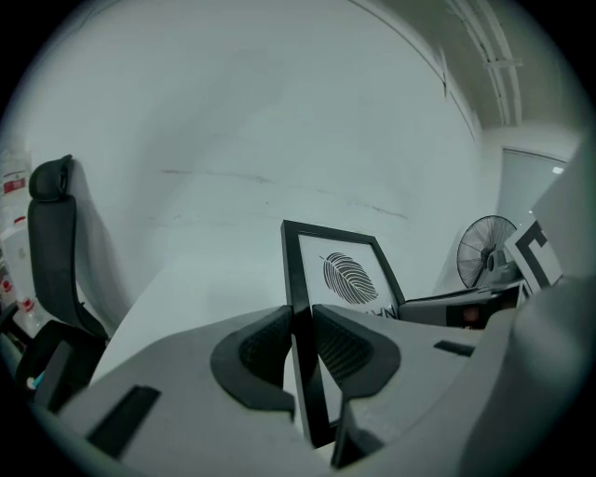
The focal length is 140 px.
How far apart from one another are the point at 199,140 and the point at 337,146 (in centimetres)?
43.4

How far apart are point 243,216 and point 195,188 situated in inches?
6.83

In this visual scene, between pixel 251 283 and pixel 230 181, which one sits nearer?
pixel 230 181

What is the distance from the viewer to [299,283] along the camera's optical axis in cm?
12.6

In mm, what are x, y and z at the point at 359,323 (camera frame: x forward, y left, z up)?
(69, -35, -49)

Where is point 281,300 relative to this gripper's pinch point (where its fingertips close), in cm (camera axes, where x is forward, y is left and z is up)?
(28.8, 5.9, -13.8)

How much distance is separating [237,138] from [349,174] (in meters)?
0.39

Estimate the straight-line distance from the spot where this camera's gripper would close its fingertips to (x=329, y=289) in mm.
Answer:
33

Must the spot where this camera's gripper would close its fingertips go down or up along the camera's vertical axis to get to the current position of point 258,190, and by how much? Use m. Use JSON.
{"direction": "up", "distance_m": 0.195}

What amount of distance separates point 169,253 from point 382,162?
0.88 m

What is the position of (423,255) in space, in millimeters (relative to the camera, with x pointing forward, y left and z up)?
(824, -909, -138)

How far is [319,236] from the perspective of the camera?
15.9 cm

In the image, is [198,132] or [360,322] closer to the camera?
[360,322]

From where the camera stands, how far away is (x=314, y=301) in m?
0.12

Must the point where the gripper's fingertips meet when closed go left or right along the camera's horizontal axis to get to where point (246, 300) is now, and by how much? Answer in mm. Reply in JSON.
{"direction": "left", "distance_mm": 158}

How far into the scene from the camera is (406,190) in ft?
1.88

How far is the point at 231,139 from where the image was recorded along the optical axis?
1.097ft

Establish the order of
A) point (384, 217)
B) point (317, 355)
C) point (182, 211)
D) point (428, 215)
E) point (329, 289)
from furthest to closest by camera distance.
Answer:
point (428, 215), point (384, 217), point (182, 211), point (329, 289), point (317, 355)

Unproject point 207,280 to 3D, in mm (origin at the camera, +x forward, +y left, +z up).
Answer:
(398, 297, -143)

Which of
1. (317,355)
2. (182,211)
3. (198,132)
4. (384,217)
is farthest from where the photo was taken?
(384,217)

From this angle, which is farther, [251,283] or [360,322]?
[251,283]

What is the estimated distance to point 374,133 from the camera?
433 millimetres

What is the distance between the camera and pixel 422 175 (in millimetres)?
574

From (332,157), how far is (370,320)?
48.5 centimetres

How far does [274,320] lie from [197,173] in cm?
45.2

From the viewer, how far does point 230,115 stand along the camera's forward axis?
307 mm

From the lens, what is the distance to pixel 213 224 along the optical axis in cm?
40.6
